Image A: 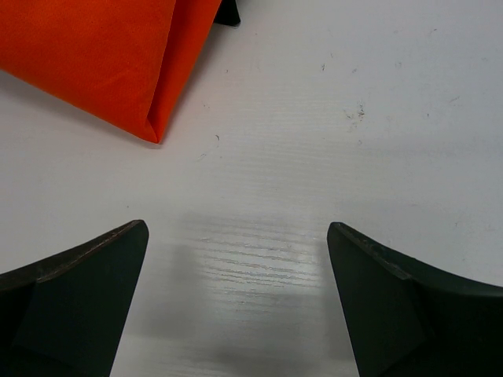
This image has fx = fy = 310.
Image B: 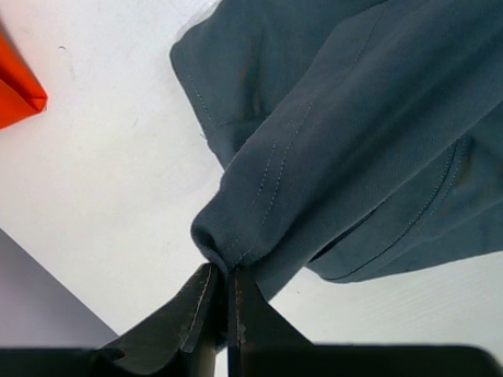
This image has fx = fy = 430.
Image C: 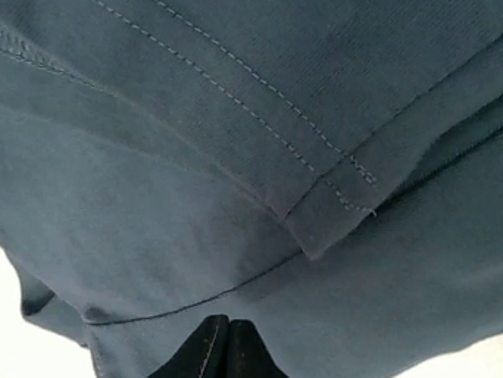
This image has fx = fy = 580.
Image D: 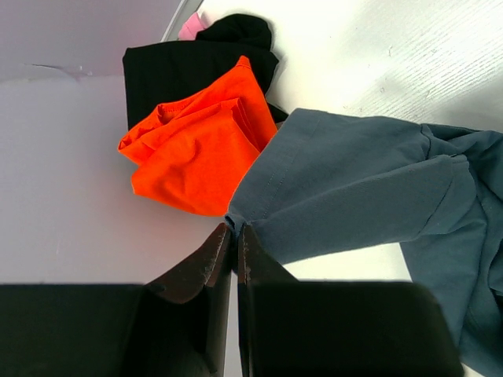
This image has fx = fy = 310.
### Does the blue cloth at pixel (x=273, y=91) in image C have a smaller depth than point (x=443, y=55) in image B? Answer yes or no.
Yes.

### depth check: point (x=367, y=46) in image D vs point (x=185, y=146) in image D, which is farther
point (x=185, y=146) in image D

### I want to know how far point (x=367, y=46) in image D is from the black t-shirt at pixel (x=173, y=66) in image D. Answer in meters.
0.232

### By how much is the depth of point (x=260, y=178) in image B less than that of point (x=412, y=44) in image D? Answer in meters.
0.141

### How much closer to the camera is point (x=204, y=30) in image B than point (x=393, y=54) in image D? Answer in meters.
0.040

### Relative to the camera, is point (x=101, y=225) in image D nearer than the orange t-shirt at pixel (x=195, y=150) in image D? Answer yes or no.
No.

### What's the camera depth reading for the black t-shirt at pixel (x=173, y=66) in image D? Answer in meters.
0.390

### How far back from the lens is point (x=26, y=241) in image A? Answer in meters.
0.194

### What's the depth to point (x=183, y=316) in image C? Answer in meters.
0.180

